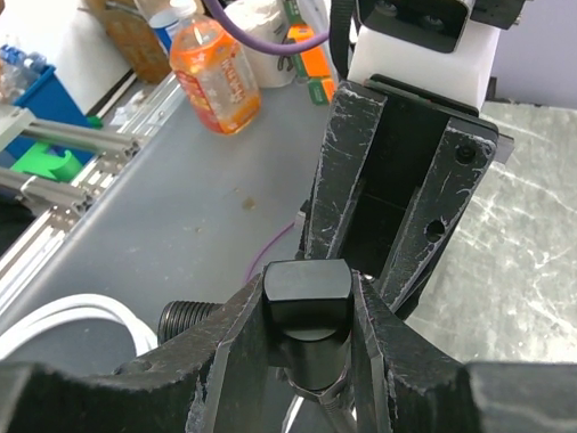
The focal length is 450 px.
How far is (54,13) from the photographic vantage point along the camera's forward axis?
214.4 centimetres

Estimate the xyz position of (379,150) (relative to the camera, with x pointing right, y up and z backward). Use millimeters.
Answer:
(41, 30, -201)

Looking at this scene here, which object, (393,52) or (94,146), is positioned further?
(94,146)

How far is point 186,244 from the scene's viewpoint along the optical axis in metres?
0.615

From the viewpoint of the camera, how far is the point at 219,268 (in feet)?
1.882

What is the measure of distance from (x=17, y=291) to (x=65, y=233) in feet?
0.336

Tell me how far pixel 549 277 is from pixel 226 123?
19.69 inches

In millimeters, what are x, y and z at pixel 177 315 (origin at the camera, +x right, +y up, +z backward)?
(-37, -33, -152)

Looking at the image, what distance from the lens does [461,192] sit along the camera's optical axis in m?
0.174

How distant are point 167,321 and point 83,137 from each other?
0.742 metres

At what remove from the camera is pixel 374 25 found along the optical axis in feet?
0.600

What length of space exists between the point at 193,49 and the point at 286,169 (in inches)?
8.10

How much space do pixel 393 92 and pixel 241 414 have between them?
141 mm

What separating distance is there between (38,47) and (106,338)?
6.645 ft

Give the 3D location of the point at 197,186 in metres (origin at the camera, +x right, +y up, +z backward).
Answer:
(-0.133, 0.045, -0.682)

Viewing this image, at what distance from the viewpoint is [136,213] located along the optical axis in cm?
68.4

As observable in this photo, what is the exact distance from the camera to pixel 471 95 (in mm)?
184

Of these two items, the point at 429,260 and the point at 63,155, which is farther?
the point at 63,155

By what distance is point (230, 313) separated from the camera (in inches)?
4.28

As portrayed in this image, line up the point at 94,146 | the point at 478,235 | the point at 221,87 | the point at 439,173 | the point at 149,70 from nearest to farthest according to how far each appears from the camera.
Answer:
the point at 439,173, the point at 478,235, the point at 221,87, the point at 94,146, the point at 149,70

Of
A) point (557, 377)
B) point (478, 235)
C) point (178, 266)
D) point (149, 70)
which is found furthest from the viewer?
point (149, 70)

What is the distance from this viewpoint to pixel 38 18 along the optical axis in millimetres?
2093

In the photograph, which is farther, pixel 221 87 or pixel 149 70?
pixel 149 70
